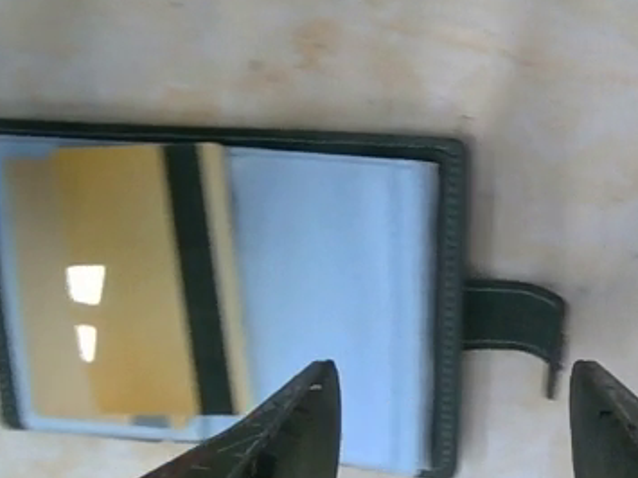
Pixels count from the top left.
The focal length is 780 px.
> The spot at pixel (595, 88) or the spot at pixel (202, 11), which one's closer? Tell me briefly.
The closer one is the spot at pixel (595, 88).
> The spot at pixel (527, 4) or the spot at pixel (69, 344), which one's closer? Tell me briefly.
The closer one is the spot at pixel (527, 4).
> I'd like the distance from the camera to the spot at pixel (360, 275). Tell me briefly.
It's 22.7 centimeters away.
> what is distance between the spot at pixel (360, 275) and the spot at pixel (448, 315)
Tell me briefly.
2.8 centimeters
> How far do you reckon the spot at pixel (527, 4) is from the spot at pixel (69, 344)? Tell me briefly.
Roughly 17.6 centimeters.
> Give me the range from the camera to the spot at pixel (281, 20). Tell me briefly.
I'd say 22.8 centimeters.
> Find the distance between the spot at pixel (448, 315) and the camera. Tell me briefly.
22.0 centimeters.
